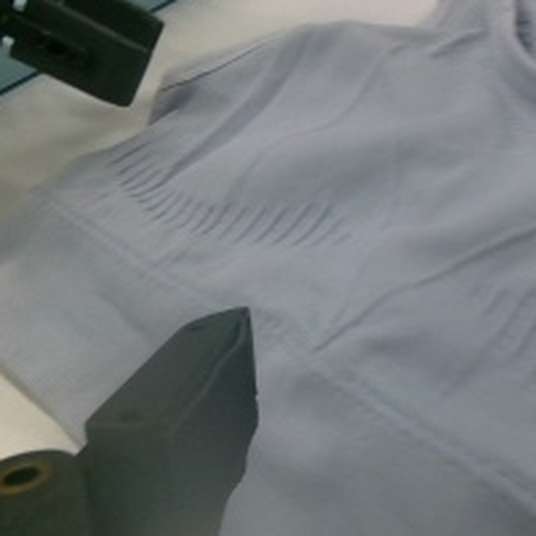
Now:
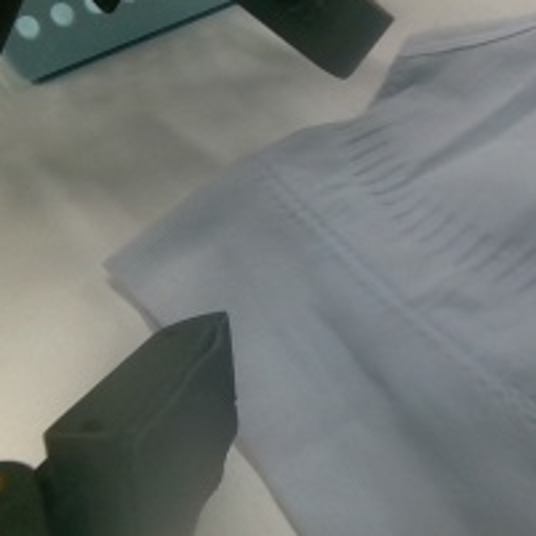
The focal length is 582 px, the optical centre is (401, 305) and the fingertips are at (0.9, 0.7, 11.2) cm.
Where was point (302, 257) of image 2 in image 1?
[80, 254]
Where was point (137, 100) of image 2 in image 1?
out of view
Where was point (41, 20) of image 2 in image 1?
out of view
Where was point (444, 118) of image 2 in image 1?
[194, 130]
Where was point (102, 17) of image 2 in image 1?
out of view
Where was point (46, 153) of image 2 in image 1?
out of view
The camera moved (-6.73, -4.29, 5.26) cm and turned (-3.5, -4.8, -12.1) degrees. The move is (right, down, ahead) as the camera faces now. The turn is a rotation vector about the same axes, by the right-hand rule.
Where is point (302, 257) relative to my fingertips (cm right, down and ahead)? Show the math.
Same point in image 1: (80, 254)
Lens distortion: small
With the camera's turn undone = (80, 254) rotated by (3.5, 4.8, 12.1) degrees = (158, 162)
Parallax in x = 158 - 302 = -144 px
Pixels from centre = 158 - 401 = -243 px
Depth = (focal length × move right - pixels from centre × move ahead) / parallax = (582 × (-6.73) - (-243) × 5.26) / (-144) = (-3916.86 - (-1278.18)) / (-144) = -2638.68 / (-144) = 18.3 cm
Right of the camera = (x - centre x) × depth / focal length = (302 - 401) × 18.3 / 582 = -3.1 cm
Down from the camera = (y - centre y) × depth / focal length = (257 - 305) × 18.3 / 582 = -1.5 cm
Offset = (right, down, depth) - fingertips = (-3.1, -1.5, 18.3) - (0.9, 0.7, 11.2) = (-4.0, -2.2, 7.1) cm
Between the fingers? no
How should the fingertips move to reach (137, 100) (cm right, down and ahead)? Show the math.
Same point in image 1: out of view, so can't triangulate
Depth ≈ 24.6 cm
Right of the camera ≈ -11.3 cm
Down from the camera ≈ -8.8 cm
Offset = (right, down, depth) - fingertips = (-11.3, -8.8, 24.6) - (0.9, 0.7, 11.2) = (-12.2, -9.5, 13.4) cm
Between the fingers? no
